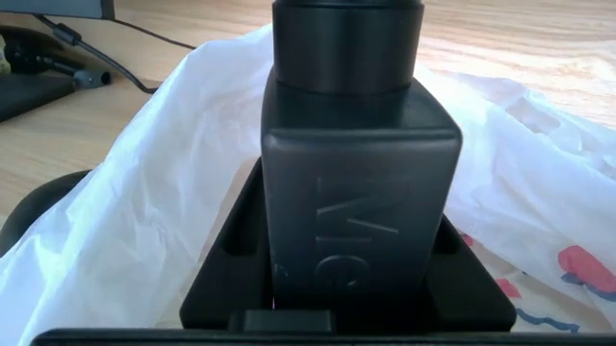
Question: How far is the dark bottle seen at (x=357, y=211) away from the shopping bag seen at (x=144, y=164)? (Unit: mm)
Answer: Roughly 75 millimetres

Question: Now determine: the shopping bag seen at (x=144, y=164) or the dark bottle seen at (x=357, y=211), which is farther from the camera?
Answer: The shopping bag

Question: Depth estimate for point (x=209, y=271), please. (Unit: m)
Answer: Roughly 0.074 metres

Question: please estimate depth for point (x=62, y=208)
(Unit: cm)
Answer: Roughly 9.0 centimetres

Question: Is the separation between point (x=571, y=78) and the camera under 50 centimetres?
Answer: Yep

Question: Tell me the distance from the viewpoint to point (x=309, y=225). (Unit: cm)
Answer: Roughly 6.3 centimetres

